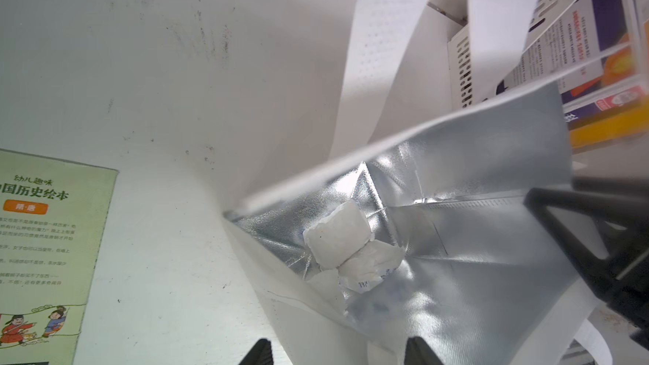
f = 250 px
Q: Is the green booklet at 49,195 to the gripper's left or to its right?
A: Left, that's it.
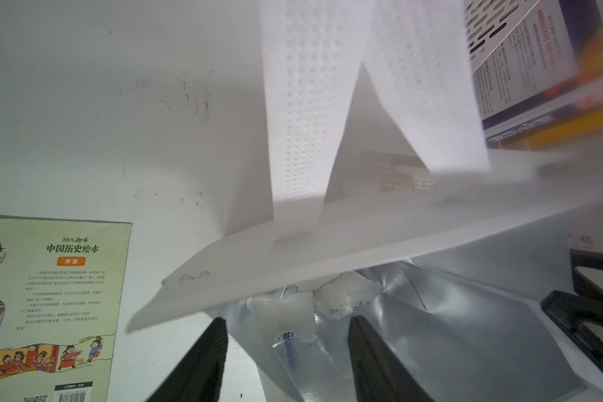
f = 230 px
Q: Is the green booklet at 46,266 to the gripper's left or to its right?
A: Left, that's it.
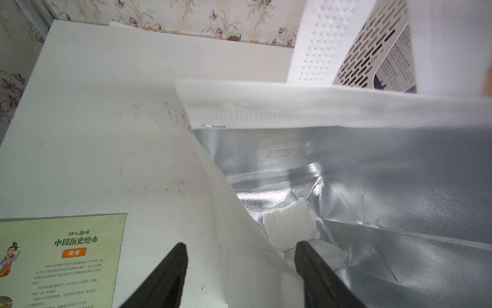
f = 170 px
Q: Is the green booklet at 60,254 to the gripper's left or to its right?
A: Left, that's it.
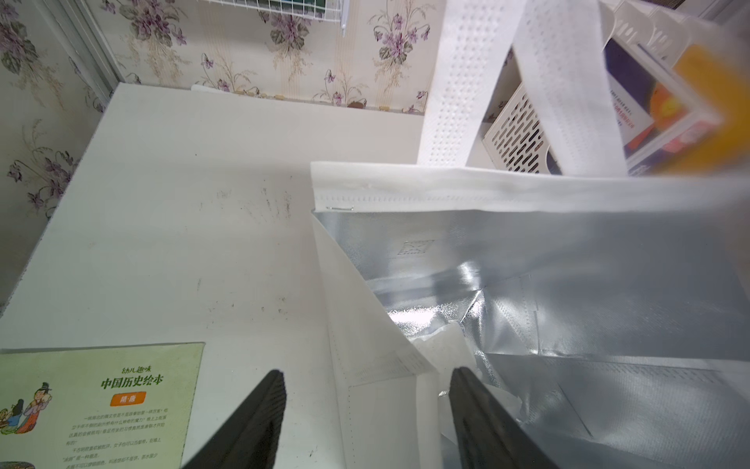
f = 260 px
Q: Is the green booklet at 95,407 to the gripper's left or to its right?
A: Left, that's it.
